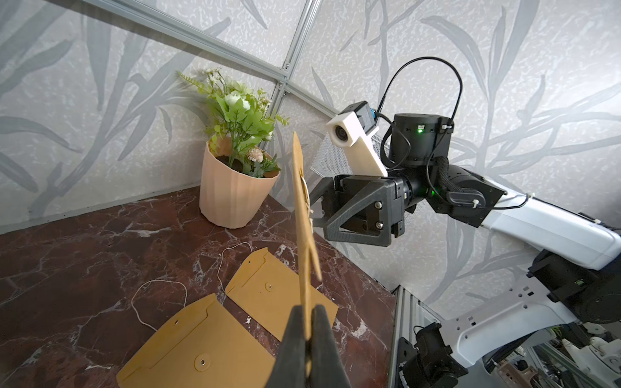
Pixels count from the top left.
Out of the surface at 112,274 and the surface at 548,190, the one further from the camera is the surface at 548,190.
The surface at 284,98 lies at roughly 82.1 centimetres from the camera.
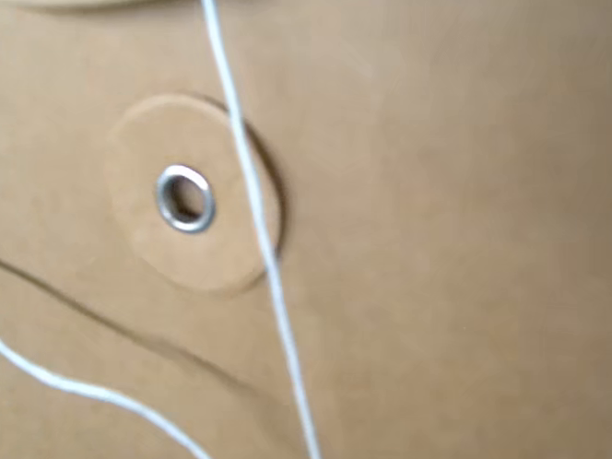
Out of the surface at 63,418 and the surface at 228,160, the one further from the camera is the surface at 63,418.
The surface at 542,326 lies at roughly 6.5 centimetres from the camera.
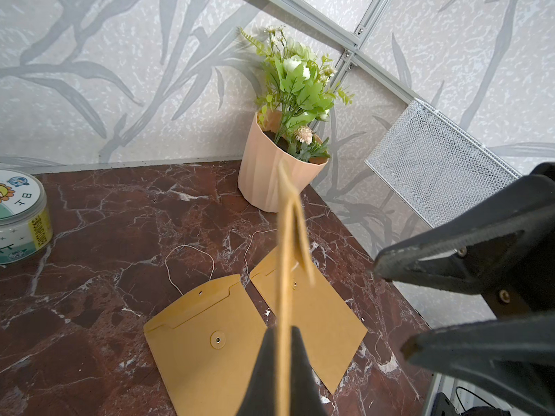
Out of the surface at 517,386 and the surface at 321,279, the one further from the camera is the surface at 321,279.
The surface at 493,126 lies at roughly 52.8 centimetres from the camera.
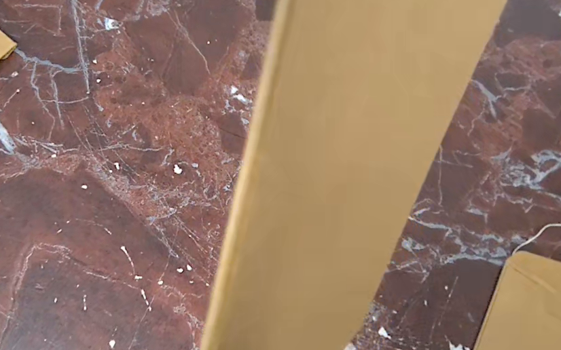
Out of the surface at 60,329 and the surface at 487,184, the one further from the camera is the surface at 487,184.
The surface at 41,280 lies at roughly 27.8 centimetres from the camera.
